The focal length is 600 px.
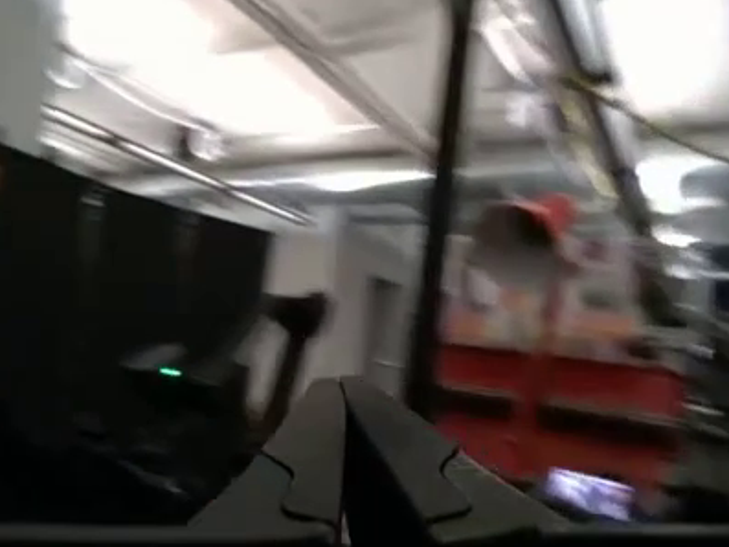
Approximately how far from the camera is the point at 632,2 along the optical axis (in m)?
2.917

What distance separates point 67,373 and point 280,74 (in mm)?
2497

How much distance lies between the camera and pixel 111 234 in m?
2.738

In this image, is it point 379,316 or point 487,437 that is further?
point 379,316

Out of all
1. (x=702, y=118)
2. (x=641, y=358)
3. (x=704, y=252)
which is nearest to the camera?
(x=641, y=358)

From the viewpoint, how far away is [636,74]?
345.4 cm

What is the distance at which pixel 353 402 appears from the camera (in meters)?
0.088

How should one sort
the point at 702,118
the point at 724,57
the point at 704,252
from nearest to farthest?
1. the point at 724,57
2. the point at 702,118
3. the point at 704,252

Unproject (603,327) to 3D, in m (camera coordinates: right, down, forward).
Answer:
(0.916, 0.214, 2.471)

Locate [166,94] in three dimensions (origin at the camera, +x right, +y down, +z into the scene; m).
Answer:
(-1.502, -1.354, 4.373)

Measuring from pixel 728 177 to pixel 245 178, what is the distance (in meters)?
3.515

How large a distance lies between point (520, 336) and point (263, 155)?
3151 mm

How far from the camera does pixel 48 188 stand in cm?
252.7

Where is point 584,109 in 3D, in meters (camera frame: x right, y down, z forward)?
(1.174, -0.889, 3.450)

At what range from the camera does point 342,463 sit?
72 millimetres

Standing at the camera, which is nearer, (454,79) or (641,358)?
(454,79)

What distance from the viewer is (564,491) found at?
3.925 ft

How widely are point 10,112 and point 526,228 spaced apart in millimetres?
2399

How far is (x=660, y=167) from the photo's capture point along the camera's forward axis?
435.0 centimetres

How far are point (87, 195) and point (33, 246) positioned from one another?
14.29 inches

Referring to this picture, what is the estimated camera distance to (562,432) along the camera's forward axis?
2532 millimetres

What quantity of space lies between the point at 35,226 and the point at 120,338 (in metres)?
0.644
